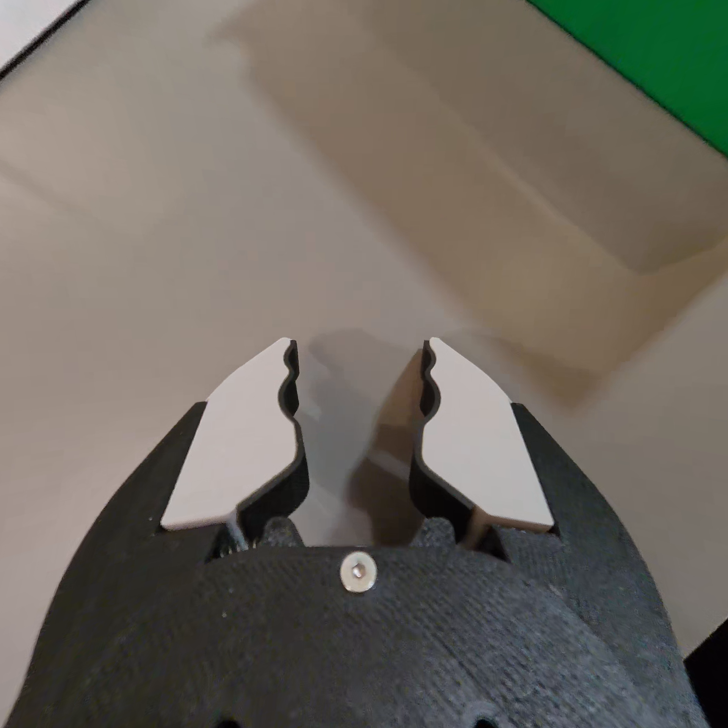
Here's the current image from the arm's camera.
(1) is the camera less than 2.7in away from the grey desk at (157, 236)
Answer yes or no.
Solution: no
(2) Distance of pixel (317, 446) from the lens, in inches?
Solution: 5.8
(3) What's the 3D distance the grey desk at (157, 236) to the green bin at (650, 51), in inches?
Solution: 10.0
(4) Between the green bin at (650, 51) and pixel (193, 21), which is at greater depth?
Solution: pixel (193, 21)
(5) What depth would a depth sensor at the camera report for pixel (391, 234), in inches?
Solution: 6.1
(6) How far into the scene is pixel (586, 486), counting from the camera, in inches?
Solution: 2.7
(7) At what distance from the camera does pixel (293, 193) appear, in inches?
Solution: 6.5
